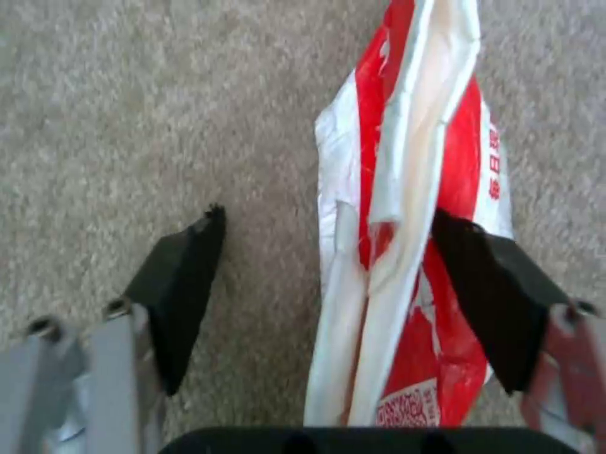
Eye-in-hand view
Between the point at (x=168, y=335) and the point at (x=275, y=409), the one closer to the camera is the point at (x=168, y=335).
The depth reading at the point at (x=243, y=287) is 12.7 cm.
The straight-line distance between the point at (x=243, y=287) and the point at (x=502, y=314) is 9.2 cm.
